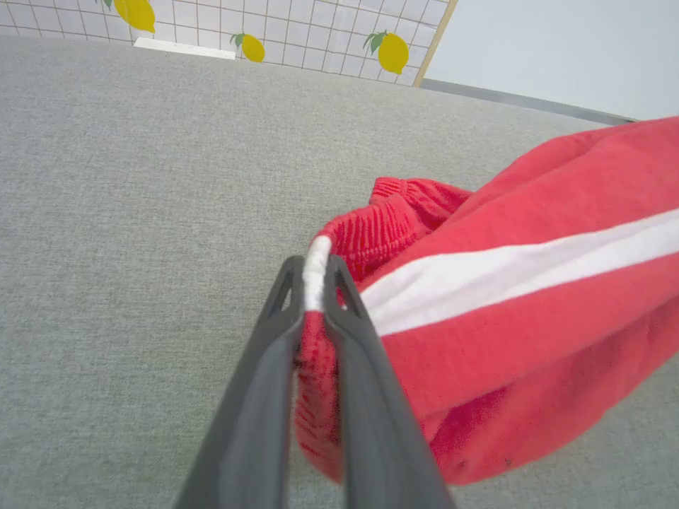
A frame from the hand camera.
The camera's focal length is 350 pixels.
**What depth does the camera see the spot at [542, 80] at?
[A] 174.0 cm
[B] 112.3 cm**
[B]

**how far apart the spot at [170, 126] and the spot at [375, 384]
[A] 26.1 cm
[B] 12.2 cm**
[A]

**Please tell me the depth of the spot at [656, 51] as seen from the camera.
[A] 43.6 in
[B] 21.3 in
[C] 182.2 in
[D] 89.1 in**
[A]

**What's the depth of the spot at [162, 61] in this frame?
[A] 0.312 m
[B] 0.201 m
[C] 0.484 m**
[A]

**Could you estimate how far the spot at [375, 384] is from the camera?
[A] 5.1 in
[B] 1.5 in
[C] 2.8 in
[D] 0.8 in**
[C]

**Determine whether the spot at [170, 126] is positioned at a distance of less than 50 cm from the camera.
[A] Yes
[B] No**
[A]

